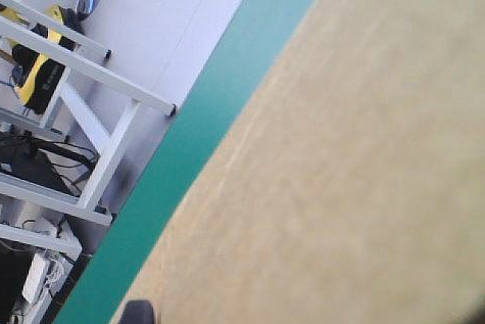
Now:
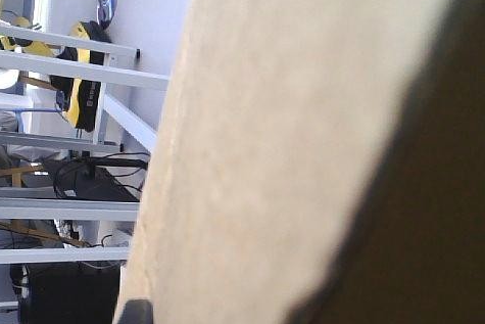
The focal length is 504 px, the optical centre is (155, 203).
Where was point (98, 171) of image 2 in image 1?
[39, 154]
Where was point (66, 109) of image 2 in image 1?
[20, 85]
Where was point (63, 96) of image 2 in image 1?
[21, 72]
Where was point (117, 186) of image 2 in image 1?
[54, 174]
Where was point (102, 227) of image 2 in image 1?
[26, 210]
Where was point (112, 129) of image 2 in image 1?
[63, 118]
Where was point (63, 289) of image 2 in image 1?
out of view
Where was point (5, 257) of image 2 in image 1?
out of view
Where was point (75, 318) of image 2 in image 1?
out of view
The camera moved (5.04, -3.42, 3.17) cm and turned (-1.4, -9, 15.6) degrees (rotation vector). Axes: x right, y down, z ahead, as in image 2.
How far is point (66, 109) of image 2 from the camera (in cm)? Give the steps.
Same point in image 1: (20, 85)
Lens distortion: small
Corrected for the turn = (20, 85) rotated by (1.4, 9, -15.6) degrees = (73, 105)
Shift in x = 73 - 66 = 7 px, too small to triangulate
Depth ≈ 345.9 cm
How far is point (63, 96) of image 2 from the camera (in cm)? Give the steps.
Same point in image 1: (21, 72)
Lens distortion: small
Corrected for the turn = (21, 72) rotated by (1.4, 9, -15.6) degrees = (71, 93)
Shift in x = 71 - 63 = 8 px, too small to triangulate
Depth ≈ 355.5 cm
